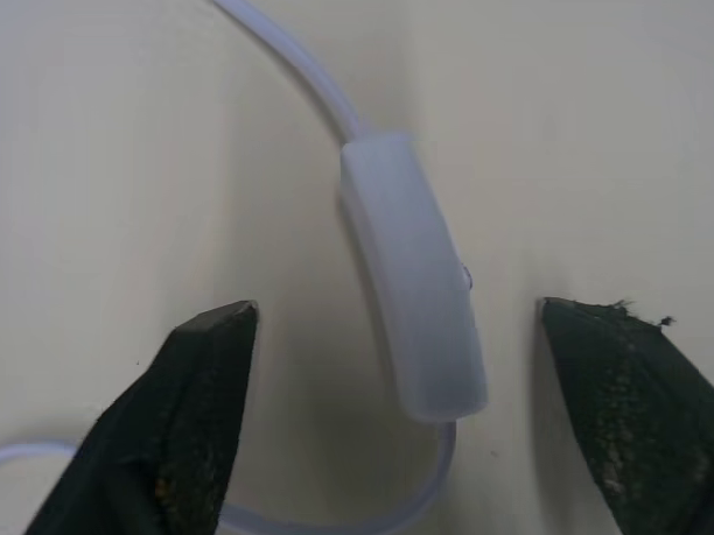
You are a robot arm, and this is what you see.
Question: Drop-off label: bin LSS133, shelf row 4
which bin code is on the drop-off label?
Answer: The bin code is LSS133.

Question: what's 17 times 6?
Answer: 17 times 6 is 102.

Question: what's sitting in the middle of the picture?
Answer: It's a whitish, plastic-looking block with a thin cord coming out of each end.

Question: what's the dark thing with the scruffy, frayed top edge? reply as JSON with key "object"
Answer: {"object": "gripper finger"}

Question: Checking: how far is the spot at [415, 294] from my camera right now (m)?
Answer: About 0.084 meters.

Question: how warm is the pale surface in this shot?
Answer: Can't tell its temperature from a photo.

